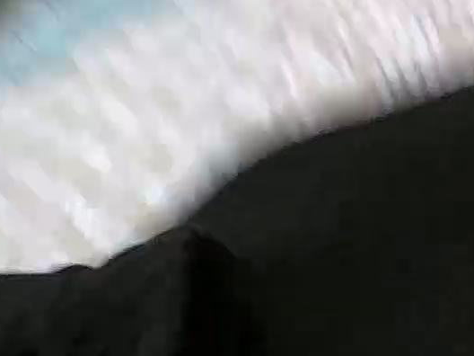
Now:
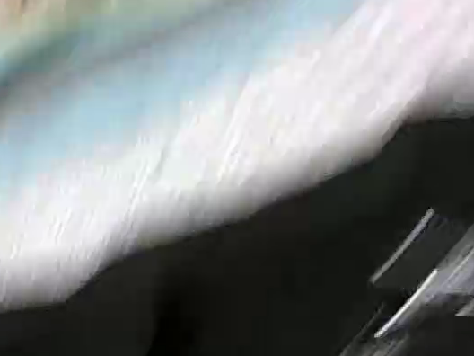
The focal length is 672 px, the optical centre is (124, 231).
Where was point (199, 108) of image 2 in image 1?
out of view
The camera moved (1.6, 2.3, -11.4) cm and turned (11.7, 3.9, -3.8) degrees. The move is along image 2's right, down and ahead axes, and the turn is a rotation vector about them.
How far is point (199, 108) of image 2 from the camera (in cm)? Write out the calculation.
Same point in image 1: out of view, so can't triangulate
Estimated depth ≈ 39.7 cm
